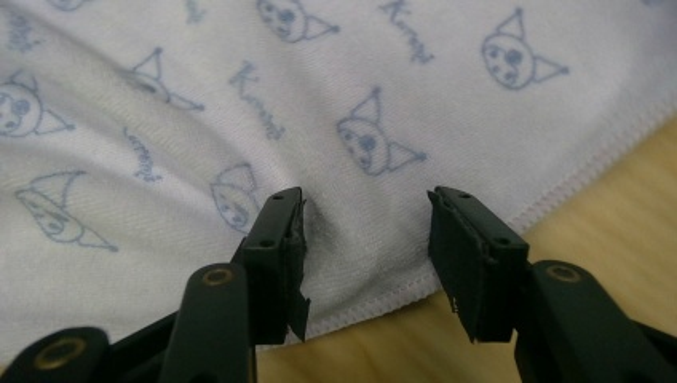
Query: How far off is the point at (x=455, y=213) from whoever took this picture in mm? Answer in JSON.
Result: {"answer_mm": 85}
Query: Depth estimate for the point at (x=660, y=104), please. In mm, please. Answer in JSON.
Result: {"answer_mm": 110}
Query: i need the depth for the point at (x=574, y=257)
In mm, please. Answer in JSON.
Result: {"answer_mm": 127}
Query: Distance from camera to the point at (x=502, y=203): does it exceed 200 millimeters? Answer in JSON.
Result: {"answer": false}
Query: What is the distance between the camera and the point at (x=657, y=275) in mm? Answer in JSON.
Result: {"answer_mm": 126}
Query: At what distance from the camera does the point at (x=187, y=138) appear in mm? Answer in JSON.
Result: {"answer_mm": 126}
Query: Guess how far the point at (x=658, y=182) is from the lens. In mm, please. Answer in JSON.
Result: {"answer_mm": 132}
